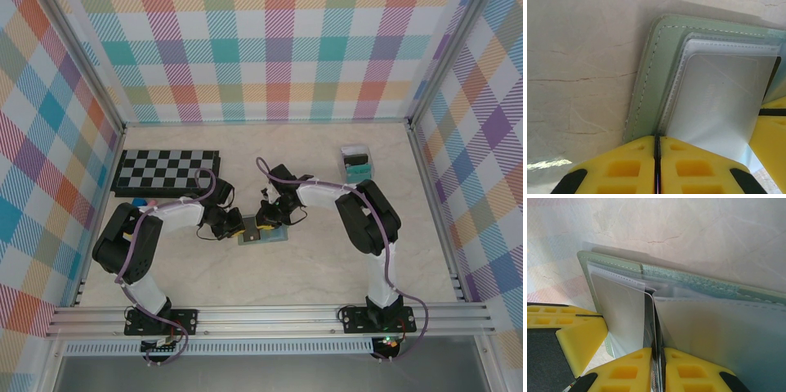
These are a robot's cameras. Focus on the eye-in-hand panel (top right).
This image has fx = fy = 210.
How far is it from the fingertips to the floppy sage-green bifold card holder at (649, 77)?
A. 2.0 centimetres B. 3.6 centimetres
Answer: B
